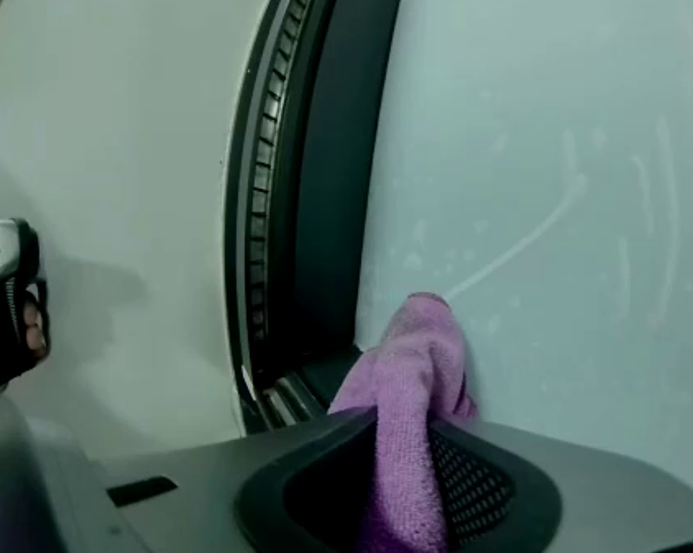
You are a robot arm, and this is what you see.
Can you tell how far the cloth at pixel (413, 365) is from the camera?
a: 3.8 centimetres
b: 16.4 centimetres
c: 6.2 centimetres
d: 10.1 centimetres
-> d
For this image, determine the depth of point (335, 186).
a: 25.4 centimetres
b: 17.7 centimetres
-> b
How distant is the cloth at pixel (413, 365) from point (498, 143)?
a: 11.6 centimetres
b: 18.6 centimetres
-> a
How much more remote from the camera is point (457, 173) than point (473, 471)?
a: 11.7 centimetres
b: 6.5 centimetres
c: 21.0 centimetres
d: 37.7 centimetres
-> b
